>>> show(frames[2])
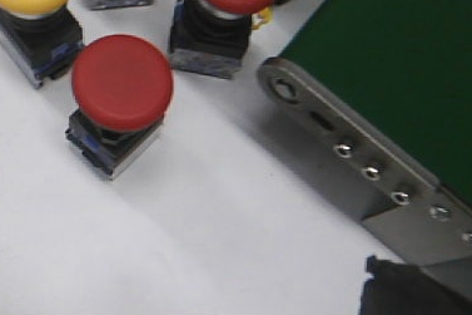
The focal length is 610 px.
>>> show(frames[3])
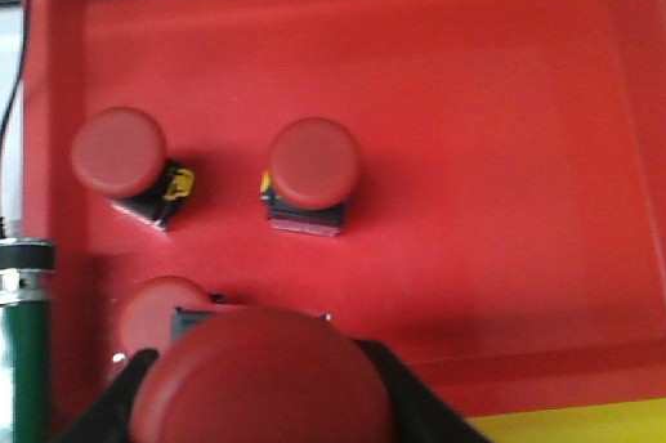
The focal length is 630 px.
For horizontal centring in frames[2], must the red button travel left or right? right
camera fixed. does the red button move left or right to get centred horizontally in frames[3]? right
